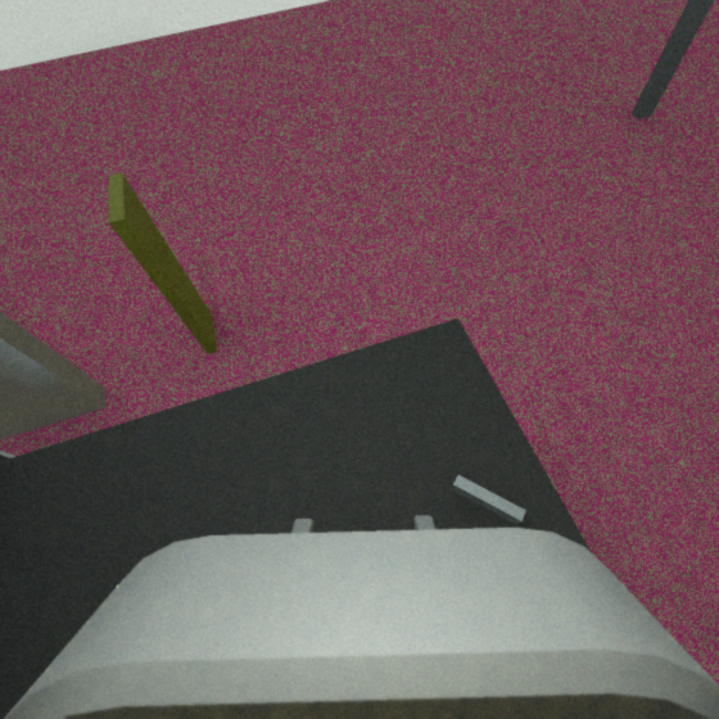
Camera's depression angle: 60 deg
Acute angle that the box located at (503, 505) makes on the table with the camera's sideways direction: 30 deg
